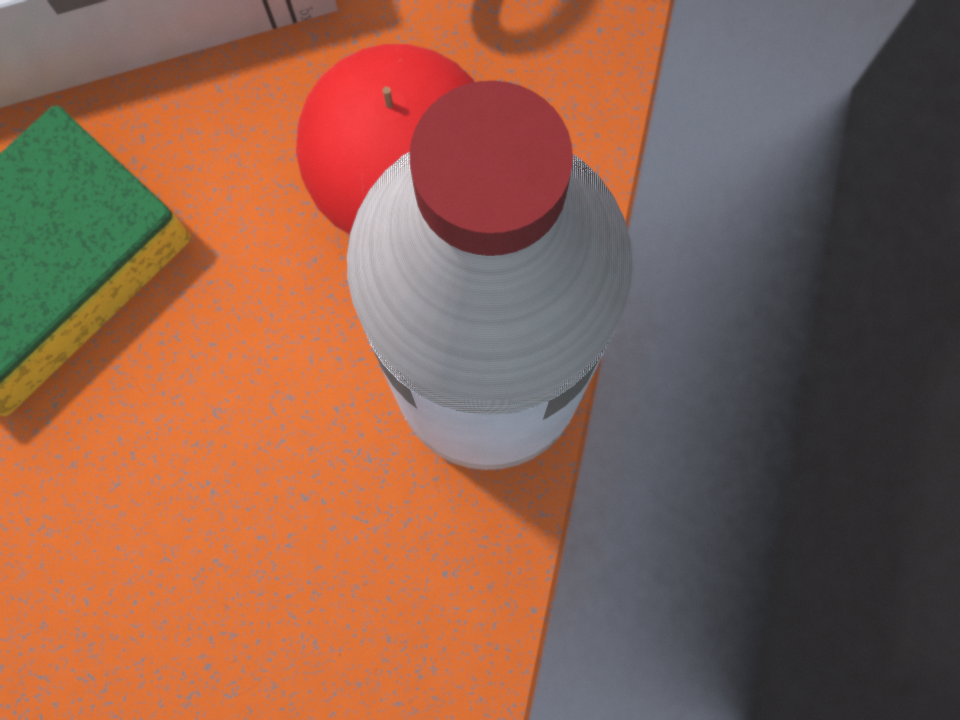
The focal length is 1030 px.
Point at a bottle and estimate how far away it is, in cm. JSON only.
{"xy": [489, 296], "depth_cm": 21.4}
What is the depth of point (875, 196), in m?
1.19
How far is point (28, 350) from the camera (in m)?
0.36
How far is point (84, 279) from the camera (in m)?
0.36
